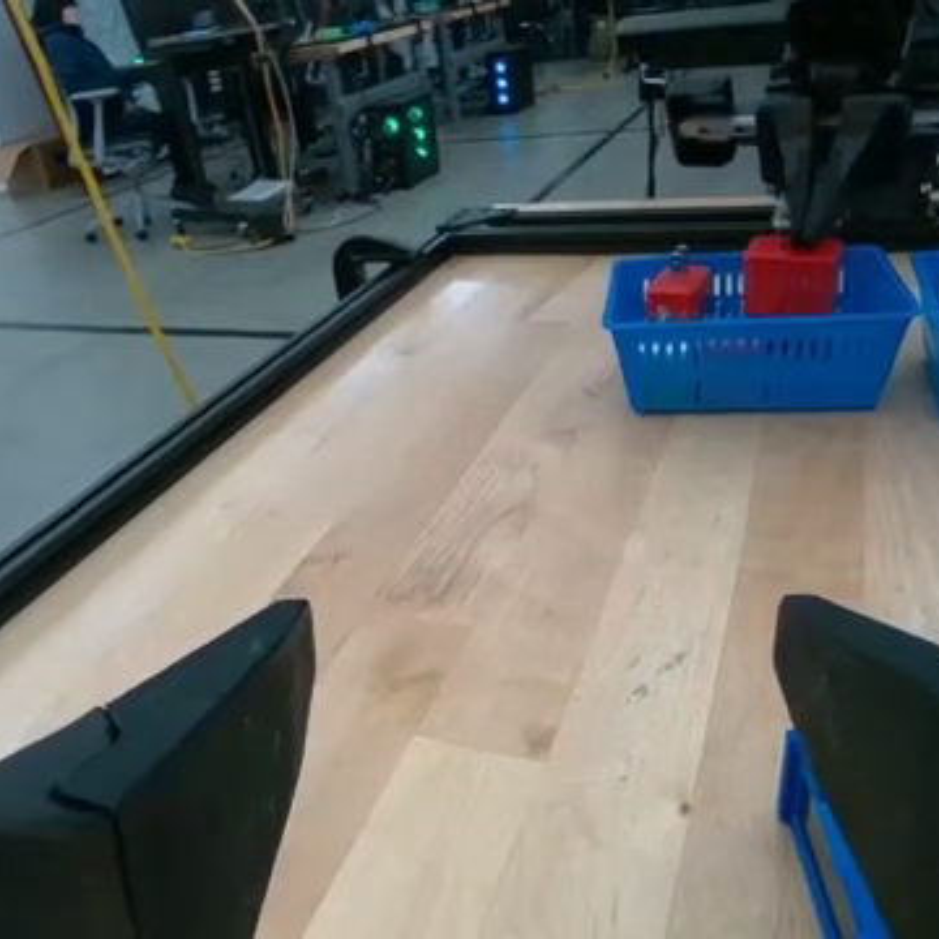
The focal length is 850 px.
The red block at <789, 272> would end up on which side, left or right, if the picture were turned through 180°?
left

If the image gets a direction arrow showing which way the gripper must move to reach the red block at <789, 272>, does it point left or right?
right

